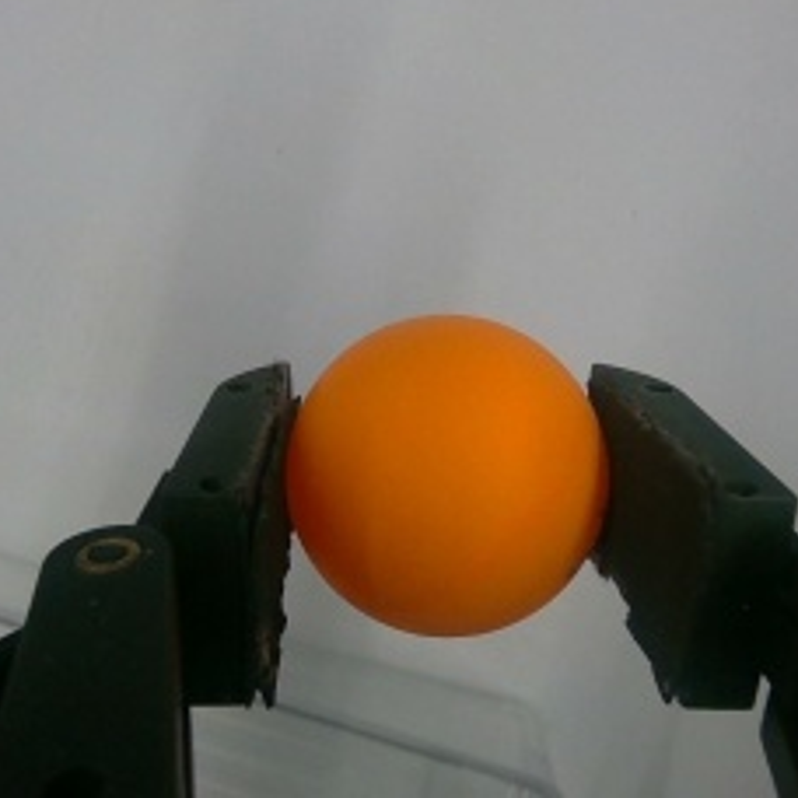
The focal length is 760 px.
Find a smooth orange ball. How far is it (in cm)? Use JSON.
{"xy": [449, 449], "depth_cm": 8.1}
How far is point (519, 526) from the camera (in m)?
0.080
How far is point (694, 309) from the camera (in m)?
0.242
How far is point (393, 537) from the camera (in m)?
0.081
